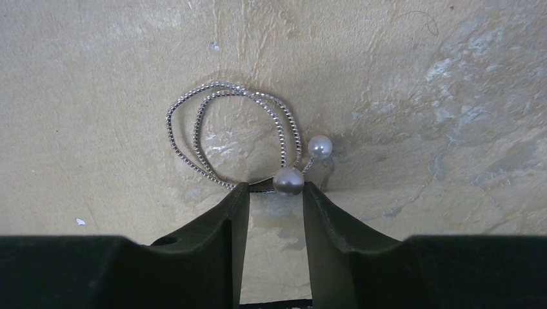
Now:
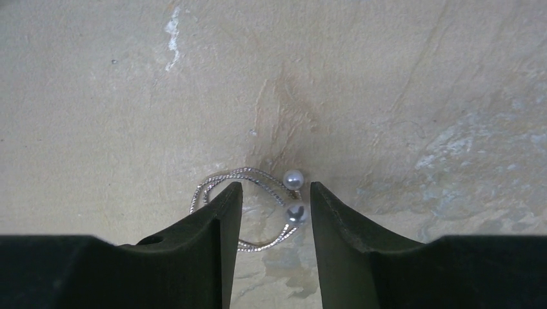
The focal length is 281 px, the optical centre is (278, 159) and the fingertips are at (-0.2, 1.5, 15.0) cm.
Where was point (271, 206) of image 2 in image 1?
[249, 143]
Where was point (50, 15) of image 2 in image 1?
out of view
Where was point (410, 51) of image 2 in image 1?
out of view
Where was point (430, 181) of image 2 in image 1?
[445, 95]
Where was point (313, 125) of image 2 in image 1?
[290, 29]
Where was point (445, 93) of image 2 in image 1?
out of view
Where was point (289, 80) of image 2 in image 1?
out of view
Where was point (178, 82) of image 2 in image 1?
out of view
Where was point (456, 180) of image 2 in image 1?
[479, 92]
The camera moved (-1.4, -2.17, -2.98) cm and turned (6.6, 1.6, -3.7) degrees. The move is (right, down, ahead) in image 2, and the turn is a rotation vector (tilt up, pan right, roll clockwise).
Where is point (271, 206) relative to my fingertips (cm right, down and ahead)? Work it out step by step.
Match in image 1: (249, 143)
Lens distortion: small
With the camera's turn undone = (249, 143) rotated by (-6.6, -1.6, 3.7) degrees = (241, 173)
Disparity in y = 173 − 206 = -33 px
Pixels from centre = 173 − 159 = 14 px
Depth = (focal length × move down − pixels from centre × move ahead) / disparity = (281 × (-2.17) − 14 × (-2.98)) / (-33) = (-609.77 − (-41.72)) / (-33) = -568.05 / (-33) = 17.2 cm
Right of the camera = (x − centre x) × depth / focal length = (271 − 278) × 17.2 / 281 = -0.4 cm
Down from the camera = (y − centre y) × depth / focal length = (206 − 159) × 17.2 / 281 = 2.9 cm
From the fingertips = (right, down, depth) − fingertips = (-0.4, 2.9, 17.2) − (-0.2, 1.5, 15.0) = (-0.2, 1.4, 2.2) cm
Is that point where the fingertips would close? no
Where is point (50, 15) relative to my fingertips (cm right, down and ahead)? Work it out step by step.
Match in image 1: out of view, so can't triangulate
Depth ≈ 13.7 cm
Right of the camera ≈ -11.3 cm
Down from the camera ≈ -7.1 cm
From the fingertips = (right, down, depth) − fingertips = (-11.3, -7.1, 13.7) − (-0.2, 1.5, 15.0) = (-11.1, -8.6, -1.3) cm
Is that point where the fingertips would close? no
